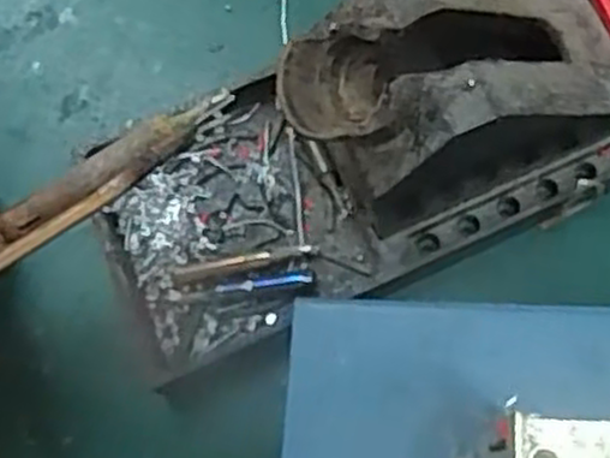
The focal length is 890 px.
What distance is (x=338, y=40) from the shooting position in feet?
0.689

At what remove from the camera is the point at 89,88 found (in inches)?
11.39

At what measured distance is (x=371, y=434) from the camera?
182 millimetres

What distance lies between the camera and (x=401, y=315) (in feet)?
0.617

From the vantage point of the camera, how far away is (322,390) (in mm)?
186

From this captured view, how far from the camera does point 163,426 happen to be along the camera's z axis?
262mm

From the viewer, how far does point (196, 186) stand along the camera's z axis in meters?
0.270

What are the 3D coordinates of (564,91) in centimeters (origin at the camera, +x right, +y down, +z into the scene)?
(6.8, -3.6, 22.4)

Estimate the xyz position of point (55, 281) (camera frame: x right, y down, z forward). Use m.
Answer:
(-0.068, 0.013, 0.268)

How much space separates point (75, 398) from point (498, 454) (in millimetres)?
132

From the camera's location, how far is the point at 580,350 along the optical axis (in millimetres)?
181

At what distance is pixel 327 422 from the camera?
184mm

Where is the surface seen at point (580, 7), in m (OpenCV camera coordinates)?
(0.082, -0.066, 0.252)
